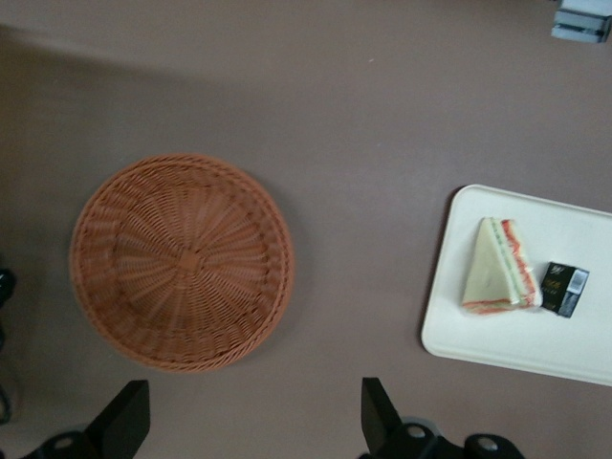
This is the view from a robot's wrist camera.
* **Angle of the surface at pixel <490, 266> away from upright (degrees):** 4
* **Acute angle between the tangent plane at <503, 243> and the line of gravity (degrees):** 41
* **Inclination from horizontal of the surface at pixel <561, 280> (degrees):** 86
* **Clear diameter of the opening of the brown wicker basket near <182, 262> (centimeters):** 27.4
